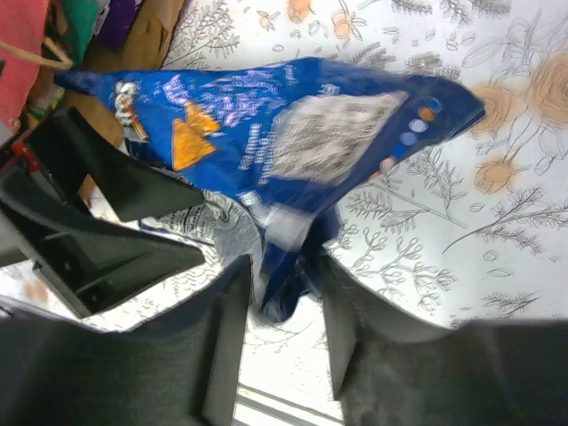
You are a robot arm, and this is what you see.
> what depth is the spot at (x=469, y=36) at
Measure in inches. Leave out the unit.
7.7
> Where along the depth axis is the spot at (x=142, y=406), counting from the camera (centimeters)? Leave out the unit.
3.6
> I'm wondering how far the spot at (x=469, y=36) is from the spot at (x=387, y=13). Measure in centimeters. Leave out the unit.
5.2
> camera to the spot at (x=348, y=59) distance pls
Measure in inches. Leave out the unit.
9.2
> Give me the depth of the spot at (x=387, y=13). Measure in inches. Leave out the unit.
8.5
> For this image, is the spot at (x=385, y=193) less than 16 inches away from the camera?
Yes.
